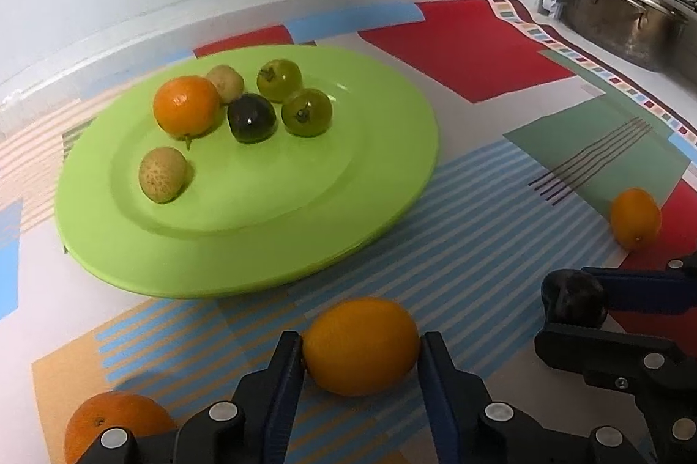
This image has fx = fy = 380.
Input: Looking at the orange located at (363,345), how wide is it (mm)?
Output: 36 mm
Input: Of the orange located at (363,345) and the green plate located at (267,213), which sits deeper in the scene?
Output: the green plate
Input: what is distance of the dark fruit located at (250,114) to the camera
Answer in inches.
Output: 7.4 in
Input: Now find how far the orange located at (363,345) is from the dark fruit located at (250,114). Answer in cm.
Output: 14.2 cm
